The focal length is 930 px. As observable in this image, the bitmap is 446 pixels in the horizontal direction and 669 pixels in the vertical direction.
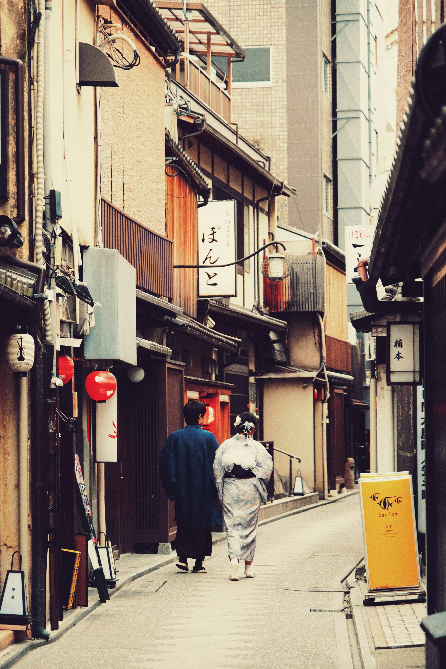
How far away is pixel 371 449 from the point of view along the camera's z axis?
14219mm

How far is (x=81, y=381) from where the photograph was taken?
11992mm

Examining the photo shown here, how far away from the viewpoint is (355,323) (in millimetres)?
13523

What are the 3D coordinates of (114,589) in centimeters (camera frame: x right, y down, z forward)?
(-126, 296, 1083)

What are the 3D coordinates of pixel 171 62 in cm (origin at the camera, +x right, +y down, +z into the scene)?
(-102, -534, 1833)

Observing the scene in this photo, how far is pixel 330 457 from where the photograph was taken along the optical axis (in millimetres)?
30172

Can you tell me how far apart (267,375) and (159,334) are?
11.2 meters

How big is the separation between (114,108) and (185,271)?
5.35m

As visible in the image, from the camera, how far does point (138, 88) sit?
14.5 m

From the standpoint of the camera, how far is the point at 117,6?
13.6m

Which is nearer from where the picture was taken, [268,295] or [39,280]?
[39,280]

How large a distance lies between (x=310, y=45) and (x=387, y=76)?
1411 cm

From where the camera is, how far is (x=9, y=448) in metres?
8.33

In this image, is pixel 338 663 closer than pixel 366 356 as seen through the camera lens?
Yes

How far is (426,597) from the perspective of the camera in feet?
28.3

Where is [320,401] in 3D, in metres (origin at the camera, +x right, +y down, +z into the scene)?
(3.05, 2.08, 29.08)

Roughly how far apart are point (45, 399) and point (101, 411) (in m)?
3.43

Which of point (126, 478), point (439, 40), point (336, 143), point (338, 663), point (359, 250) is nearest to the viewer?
point (439, 40)

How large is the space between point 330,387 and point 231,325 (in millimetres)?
8298

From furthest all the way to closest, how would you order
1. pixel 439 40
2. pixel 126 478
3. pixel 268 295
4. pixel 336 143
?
pixel 336 143 → pixel 268 295 → pixel 126 478 → pixel 439 40

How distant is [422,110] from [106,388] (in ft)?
25.5

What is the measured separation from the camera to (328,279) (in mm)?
31125

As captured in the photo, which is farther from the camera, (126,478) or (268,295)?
(268,295)
